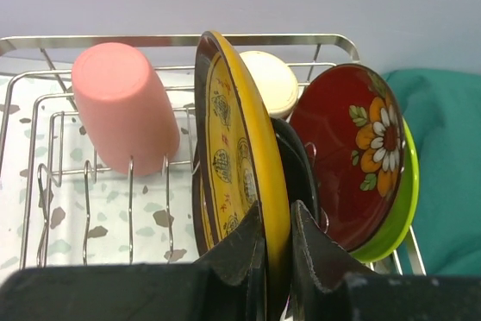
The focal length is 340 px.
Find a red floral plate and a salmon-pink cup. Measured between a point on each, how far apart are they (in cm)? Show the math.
Red floral plate: at (346, 115), depth: about 28.9 cm
Salmon-pink cup: at (125, 110), depth: about 24.3 cm
Offset in the image plane: about 16.7 cm
Depth offset = 28.9 - 24.3 = 4.6 cm
Distance = sqrt(offset in the image plane^2 + depth offset^2) = sqrt(16.7^2 + 4.6^2) = 17.3 cm
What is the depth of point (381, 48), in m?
0.385
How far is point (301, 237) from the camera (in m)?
0.101
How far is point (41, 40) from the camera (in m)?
0.261
